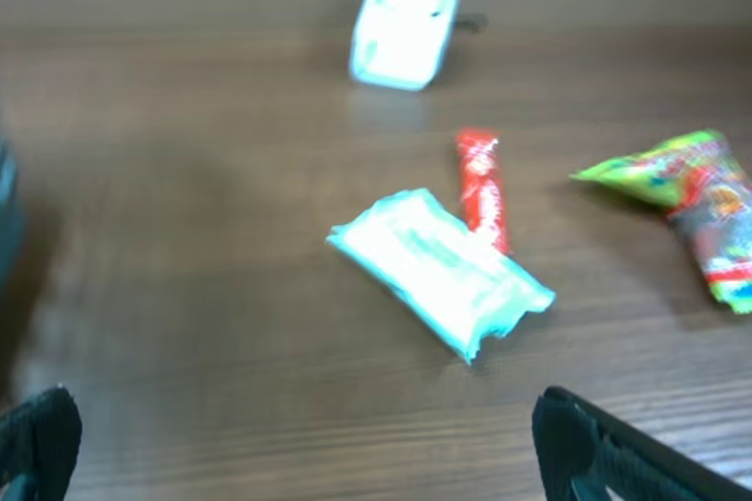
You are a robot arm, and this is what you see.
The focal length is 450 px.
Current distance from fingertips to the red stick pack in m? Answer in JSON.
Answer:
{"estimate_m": 0.307}
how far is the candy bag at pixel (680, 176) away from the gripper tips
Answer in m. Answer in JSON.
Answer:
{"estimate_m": 0.388}
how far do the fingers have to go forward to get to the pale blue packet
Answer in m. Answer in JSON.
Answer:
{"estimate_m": 0.176}
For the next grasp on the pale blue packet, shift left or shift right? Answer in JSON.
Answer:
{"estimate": "right"}
